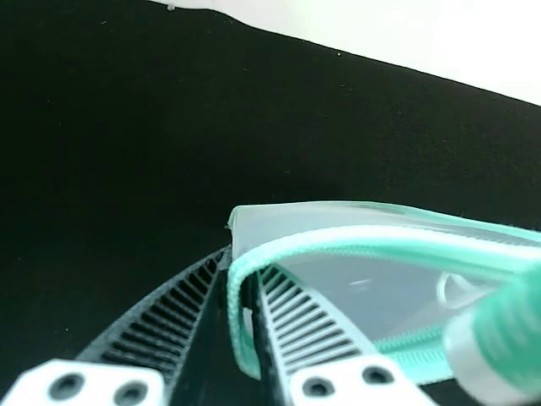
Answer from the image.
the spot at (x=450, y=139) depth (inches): 13.6
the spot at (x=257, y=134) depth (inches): 12.5
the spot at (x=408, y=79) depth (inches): 14.0
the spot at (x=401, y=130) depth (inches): 13.4
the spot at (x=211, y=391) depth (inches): 10.2
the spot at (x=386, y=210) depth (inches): 12.3
